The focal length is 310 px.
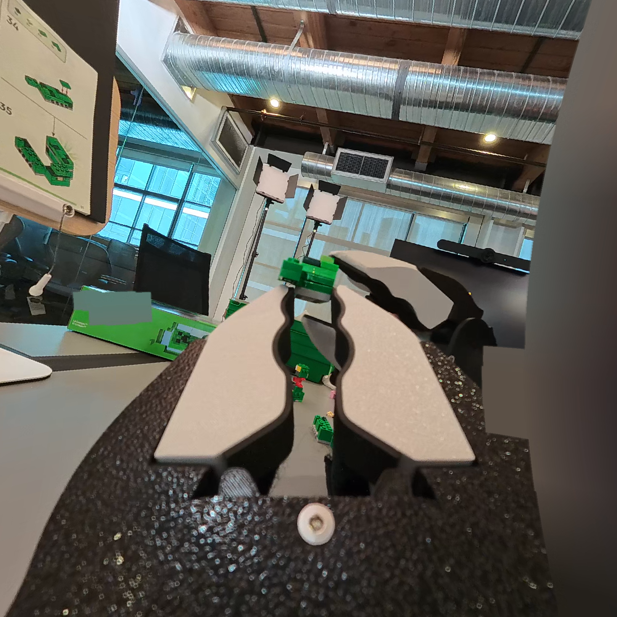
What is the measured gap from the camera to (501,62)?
8.640ft

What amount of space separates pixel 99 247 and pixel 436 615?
418.4cm

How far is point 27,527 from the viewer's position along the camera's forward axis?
5.67 inches

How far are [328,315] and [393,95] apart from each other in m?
2.377

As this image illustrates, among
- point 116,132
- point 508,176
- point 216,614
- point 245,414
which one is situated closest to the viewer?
point 216,614

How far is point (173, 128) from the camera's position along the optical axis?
4.067 m

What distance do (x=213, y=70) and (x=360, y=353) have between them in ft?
11.681

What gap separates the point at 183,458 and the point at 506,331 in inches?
129.77

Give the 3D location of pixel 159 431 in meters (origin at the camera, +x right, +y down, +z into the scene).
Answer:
(-0.033, 0.027, 0.068)

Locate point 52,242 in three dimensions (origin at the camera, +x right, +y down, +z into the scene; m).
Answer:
(-2.590, -0.661, 3.149)

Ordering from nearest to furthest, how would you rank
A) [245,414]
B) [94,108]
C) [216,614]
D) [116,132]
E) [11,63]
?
[216,614], [245,414], [11,63], [94,108], [116,132]

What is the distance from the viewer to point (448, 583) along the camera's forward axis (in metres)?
0.043

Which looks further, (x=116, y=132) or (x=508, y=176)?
(x=508, y=176)

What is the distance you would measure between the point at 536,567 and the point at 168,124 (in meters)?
5.047

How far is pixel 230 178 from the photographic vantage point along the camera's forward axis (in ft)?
14.186

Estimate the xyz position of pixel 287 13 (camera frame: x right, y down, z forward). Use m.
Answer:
(-0.193, -2.692, 2.828)

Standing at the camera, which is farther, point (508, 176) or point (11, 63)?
point (508, 176)

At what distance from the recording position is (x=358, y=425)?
6.9 cm

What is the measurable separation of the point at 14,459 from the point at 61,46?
0.403 m

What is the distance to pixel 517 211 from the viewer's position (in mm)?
3460

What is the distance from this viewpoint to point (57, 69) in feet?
1.067

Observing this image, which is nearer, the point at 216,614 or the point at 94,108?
the point at 216,614

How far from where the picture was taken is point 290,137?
4.445m
